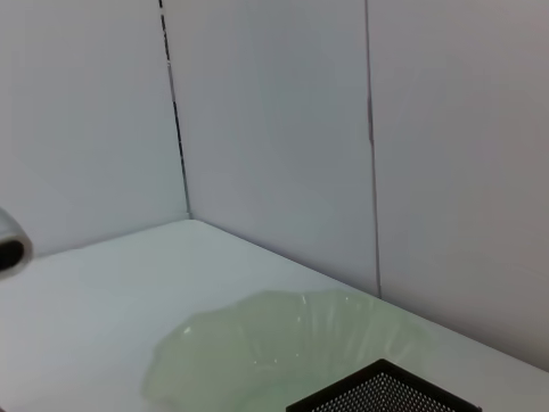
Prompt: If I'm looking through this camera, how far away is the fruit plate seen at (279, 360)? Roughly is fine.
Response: Depth: 60 cm.

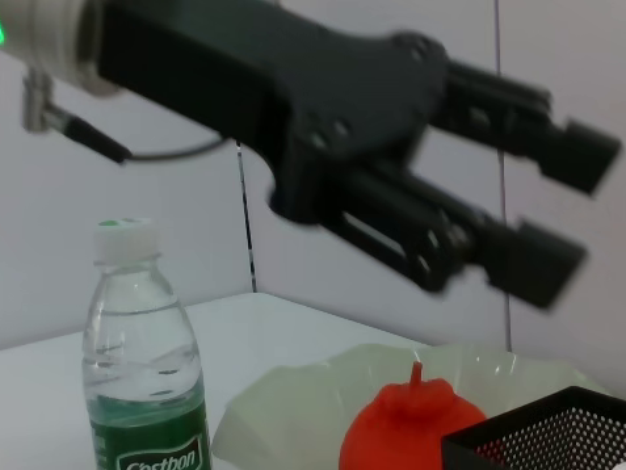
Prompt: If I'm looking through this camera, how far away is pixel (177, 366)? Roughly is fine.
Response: Depth: 39 cm.

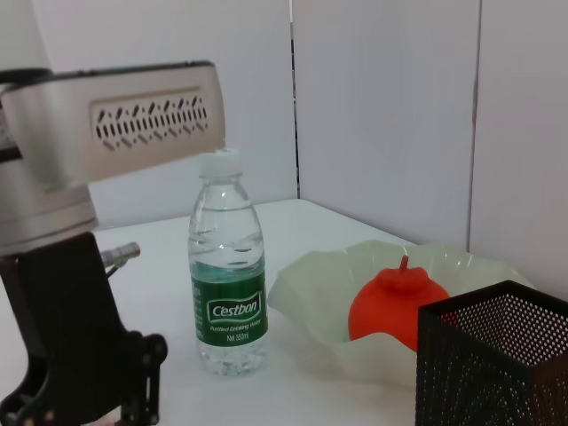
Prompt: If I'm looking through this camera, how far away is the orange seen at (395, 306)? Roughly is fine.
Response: Depth: 42 cm.

